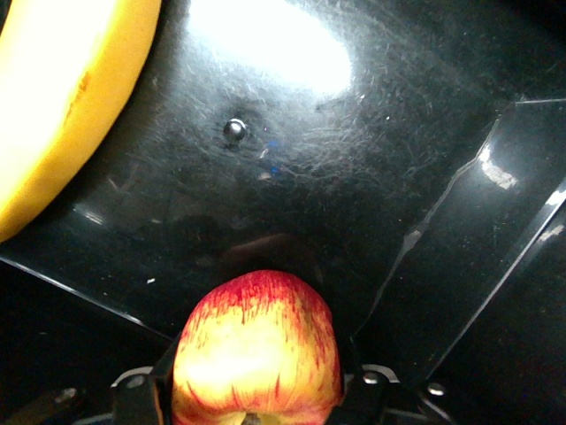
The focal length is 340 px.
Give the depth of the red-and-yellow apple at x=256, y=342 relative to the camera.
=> 10.7 cm
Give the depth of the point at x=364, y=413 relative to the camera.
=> 8.9 cm
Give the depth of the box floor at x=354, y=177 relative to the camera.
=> 15.6 cm
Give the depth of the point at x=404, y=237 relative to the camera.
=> 16.3 cm
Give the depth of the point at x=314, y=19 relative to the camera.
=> 13.9 cm
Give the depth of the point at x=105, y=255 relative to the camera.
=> 16.3 cm
